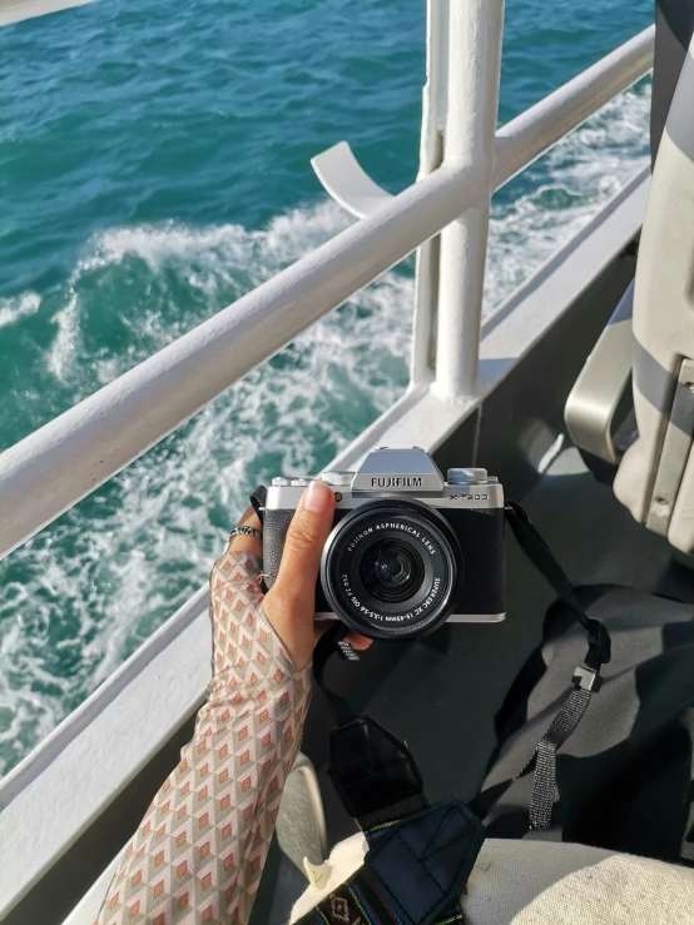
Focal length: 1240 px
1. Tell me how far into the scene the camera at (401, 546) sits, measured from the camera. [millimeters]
Roughly 621 millimeters
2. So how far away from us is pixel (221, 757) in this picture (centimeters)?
Roughly 54.8 centimeters
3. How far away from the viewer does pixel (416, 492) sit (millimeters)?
Roughly 626 millimeters
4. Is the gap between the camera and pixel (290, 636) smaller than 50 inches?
Yep
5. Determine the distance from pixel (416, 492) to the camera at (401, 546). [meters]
Roughly 0.028 meters
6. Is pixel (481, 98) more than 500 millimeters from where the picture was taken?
Yep
